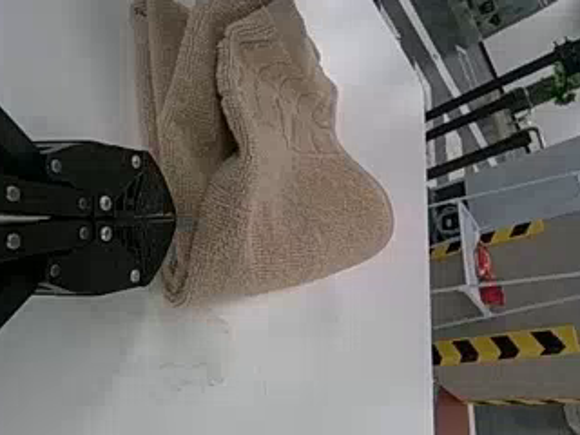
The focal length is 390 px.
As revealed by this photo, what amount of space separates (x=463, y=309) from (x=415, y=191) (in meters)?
1.718

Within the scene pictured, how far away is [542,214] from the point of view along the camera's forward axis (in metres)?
2.078

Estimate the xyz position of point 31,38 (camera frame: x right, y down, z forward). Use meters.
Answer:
(-0.139, -0.097, 0.217)

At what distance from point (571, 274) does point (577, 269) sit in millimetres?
378

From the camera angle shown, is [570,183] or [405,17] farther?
[405,17]

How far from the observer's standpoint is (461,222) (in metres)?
1.972

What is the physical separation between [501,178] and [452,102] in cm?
75.5

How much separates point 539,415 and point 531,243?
307.5cm

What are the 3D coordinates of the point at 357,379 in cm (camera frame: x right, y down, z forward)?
(5.9, 14.1, 34.0)

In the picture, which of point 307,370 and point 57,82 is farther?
point 307,370

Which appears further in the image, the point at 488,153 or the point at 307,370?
the point at 488,153

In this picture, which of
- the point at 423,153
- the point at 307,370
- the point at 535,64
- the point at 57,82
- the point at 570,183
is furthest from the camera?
the point at 570,183

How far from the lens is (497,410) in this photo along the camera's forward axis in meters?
3.100

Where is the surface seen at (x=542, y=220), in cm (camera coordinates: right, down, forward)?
(137.3, 1.5, 206.5)

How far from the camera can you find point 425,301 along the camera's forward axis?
485mm

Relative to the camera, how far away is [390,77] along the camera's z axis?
2.155ft

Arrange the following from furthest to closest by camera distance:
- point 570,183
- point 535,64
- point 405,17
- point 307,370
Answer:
point 405,17
point 570,183
point 535,64
point 307,370

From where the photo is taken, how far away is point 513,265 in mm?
2035

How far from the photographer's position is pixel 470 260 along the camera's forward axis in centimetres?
188.6

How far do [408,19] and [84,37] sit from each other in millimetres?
5467

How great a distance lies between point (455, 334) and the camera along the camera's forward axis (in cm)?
201.5

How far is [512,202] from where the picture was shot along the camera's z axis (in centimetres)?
222.0

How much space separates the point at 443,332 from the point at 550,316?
1.692 ft
